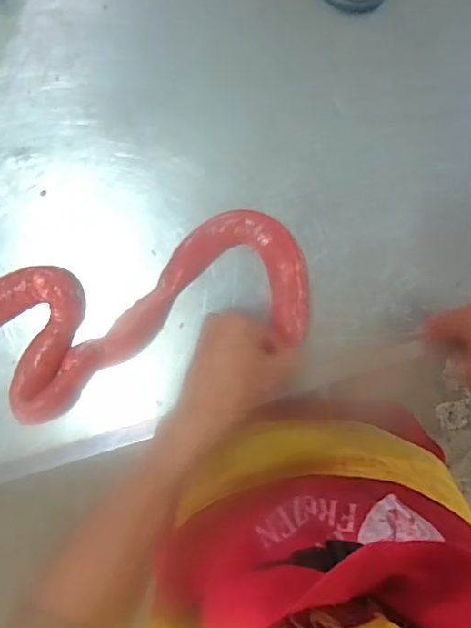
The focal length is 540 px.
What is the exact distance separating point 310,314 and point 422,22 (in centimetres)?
30.6

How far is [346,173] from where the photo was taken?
51.9cm

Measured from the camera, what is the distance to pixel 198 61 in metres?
0.512

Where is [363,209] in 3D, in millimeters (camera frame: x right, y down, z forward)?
(126, -103, 522)

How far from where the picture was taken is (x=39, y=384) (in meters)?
0.514

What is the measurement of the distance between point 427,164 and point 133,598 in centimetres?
46.0

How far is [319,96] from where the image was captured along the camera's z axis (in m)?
0.513

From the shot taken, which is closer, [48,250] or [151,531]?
[151,531]

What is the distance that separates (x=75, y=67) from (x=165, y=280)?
0.218 metres

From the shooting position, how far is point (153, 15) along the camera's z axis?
50.8 cm

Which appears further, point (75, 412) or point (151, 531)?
point (75, 412)

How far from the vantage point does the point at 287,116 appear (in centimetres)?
51.5

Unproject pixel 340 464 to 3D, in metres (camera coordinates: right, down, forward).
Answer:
(0.103, 0.148, 0.525)

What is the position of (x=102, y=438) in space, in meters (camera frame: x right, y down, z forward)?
(-0.132, 0.123, 0.537)

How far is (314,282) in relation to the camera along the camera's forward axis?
53.0 cm

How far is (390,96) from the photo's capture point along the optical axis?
0.520 metres

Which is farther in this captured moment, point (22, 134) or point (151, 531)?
point (22, 134)

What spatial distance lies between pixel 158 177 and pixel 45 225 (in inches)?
4.70

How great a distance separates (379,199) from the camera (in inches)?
20.63

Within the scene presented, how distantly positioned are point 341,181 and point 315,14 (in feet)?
0.525

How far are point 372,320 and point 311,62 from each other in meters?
0.258
